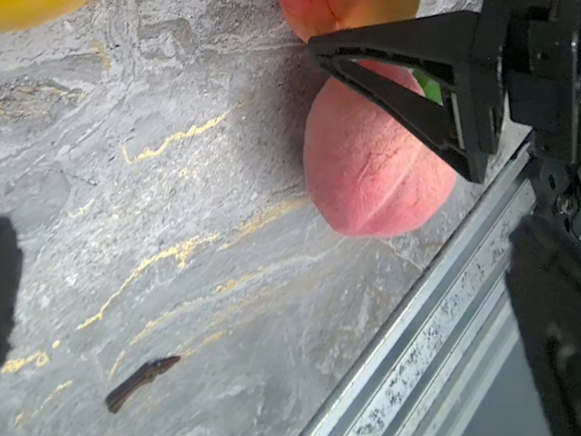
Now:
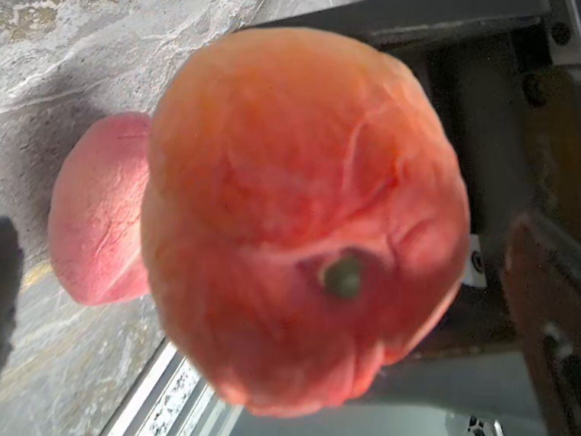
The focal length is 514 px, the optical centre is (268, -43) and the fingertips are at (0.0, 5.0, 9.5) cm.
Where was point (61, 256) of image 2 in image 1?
[321, 183]
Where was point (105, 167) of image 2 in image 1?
[359, 102]
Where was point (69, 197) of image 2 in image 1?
[326, 129]
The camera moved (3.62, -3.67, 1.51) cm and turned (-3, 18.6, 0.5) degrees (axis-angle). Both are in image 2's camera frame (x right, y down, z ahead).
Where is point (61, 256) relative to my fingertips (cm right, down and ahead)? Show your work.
In image 1: (321, 183)
Lens distortion: small
With the camera's turn undone = (321, 183) rotated by (3, -18.6, -0.5) degrees = (155, 156)
Disparity in y = 156 - 256 = -100 px
Pixels from centre = 156 - (-43) = 199 px
Depth = (focal length · move down - pixels from centre · move ahead) / disparity = (514 · (-3.67) - 199 · 1.51) / (-100) = (-1886.38 - 300.49) / (-100) = -2186.87 / (-100) = 21.9 cm
Right of the camera ≈ -8.8 cm
Down from the camera ≈ 11.9 cm
Offset = (right, down, depth) - fingertips = (-8.8, 11.9, 21.9) - (0.0, 5.0, 9.5) = (-8.8, 6.9, 12.4) cm
Is that point where the fingertips would close? no
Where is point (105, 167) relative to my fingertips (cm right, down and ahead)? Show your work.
In image 1: (359, 102)
Lens distortion: small
With the camera's turn undone = (359, 102) rotated by (3, -18.6, -0.5) degrees = (192, 72)
Disparity in y = 72 - 167 = -95 px
Pixels from centre = 72 - (-43) = 115 px
Depth = (focal length · move down - pixels from centre · move ahead) / disparity = (514 · (-3.67) - 115 · 1.51) / (-95) = (-1886.38 - 173.65) / (-95) = -2060.03 / (-95) = 21.7 cm
Right of the camera ≈ -6.9 cm
Down from the camera ≈ 8.3 cm
Offset = (right, down, depth) - fingertips = (-6.9, 8.3, 21.7) - (0.0, 5.0, 9.5) = (-6.9, 3.3, 12.2) cm
Is that point where the fingertips would close? no
